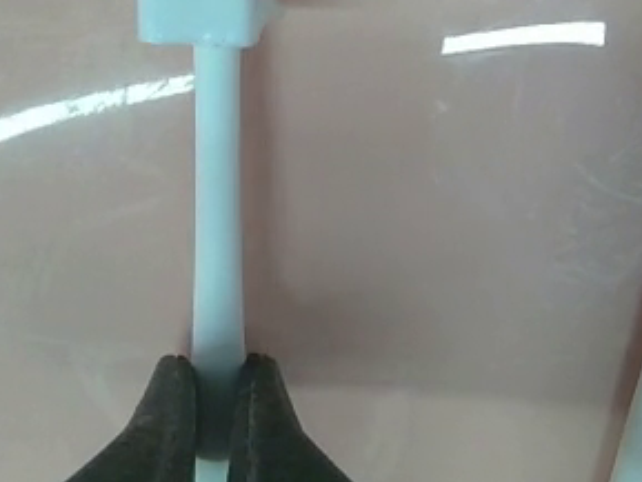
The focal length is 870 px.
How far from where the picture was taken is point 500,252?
0.140 m

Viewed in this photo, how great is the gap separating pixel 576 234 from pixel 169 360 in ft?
0.219

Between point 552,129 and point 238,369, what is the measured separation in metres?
0.060

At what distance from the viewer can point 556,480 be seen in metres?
0.160

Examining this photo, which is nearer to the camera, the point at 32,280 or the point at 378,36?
the point at 378,36

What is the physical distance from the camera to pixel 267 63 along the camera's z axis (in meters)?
0.128

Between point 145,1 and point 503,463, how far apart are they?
0.102 m

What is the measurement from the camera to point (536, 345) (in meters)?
0.147

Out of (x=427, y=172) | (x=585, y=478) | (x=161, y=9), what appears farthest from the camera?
(x=585, y=478)

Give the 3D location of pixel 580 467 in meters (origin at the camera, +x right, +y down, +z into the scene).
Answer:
(0.046, 0.041, 0.158)

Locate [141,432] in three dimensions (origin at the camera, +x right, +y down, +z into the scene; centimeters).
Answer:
(-2.2, 2.3, 10.4)

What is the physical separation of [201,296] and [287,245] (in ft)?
0.054

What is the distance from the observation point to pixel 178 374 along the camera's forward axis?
0.129 m

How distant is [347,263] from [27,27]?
0.202ft

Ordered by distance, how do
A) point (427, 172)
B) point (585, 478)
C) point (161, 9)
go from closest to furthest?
point (161, 9)
point (427, 172)
point (585, 478)

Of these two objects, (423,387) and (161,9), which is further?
(423,387)

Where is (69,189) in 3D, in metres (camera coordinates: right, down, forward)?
(-0.041, -0.008, 0.140)

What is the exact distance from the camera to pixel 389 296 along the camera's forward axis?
0.475 feet

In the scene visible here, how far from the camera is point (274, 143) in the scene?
134mm

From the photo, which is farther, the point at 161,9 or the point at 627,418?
the point at 627,418

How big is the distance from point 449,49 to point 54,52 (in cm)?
5.9

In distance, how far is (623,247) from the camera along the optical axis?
0.451ft

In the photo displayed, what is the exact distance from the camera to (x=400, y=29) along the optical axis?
125mm
